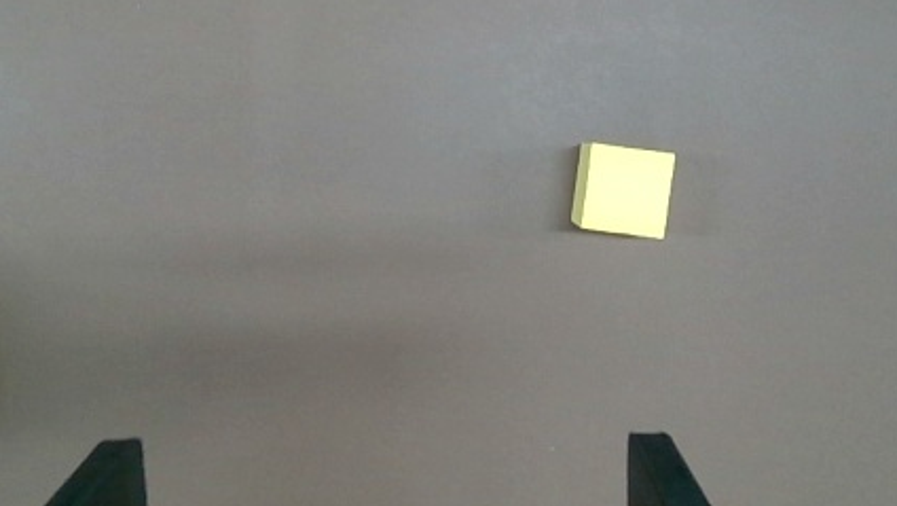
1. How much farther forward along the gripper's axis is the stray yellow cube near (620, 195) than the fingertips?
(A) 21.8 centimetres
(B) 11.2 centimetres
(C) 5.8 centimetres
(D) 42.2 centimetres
D
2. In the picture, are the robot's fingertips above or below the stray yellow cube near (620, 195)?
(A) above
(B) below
B
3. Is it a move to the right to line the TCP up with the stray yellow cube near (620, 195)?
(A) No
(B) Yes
B
